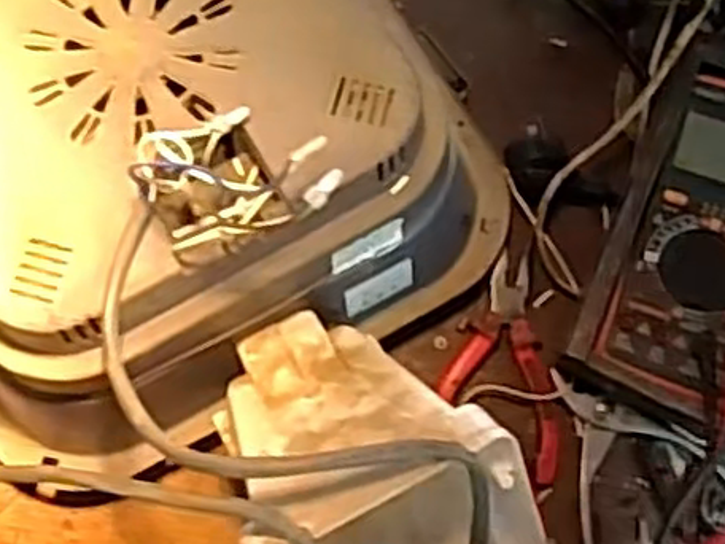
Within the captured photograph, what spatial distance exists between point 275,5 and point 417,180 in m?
0.109

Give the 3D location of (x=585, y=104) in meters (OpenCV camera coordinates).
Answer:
(0.134, -0.102, 0.611)

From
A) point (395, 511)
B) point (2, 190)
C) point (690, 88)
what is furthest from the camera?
point (690, 88)

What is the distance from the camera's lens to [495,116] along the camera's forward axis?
0.606 metres

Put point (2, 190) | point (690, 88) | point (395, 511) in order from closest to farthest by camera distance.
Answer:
point (2, 190) → point (395, 511) → point (690, 88)

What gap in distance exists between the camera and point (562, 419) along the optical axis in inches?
22.55

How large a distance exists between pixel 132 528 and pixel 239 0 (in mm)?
288

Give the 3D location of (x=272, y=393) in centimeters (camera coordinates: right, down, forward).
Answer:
(-4.3, 5.5, 48.5)

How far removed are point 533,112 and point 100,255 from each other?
290 mm

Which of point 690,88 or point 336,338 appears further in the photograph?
point 690,88

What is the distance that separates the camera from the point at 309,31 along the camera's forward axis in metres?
0.471

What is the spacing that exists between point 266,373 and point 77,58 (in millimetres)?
176

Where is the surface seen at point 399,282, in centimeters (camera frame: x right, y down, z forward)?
(1.9, 0.4, 53.8)

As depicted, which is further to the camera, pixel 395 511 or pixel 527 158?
pixel 527 158

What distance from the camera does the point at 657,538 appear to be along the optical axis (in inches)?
22.54

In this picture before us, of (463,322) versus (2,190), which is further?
(463,322)

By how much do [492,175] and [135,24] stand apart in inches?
8.61

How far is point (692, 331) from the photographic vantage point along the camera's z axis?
54.0 centimetres

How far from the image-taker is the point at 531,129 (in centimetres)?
59.9

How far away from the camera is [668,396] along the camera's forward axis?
0.529 meters

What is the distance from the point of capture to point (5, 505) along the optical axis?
1.820 feet

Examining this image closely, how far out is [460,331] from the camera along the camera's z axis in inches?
23.10

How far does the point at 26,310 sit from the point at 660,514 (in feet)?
1.152
